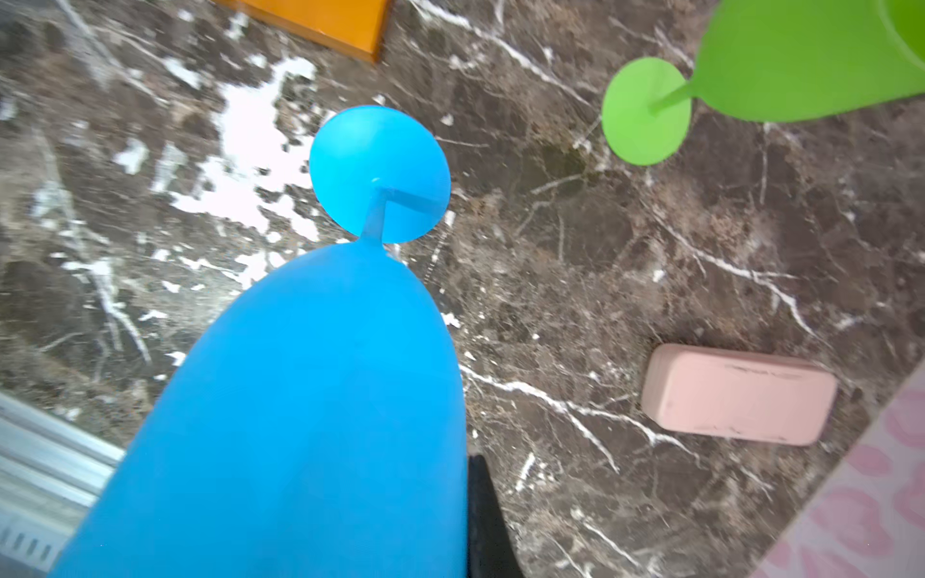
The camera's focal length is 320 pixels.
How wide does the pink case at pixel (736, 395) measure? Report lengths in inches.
About 2.8 inches
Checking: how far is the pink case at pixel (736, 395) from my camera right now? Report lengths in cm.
About 27.7 centimeters
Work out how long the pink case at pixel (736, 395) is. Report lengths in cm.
About 16.8 centimeters
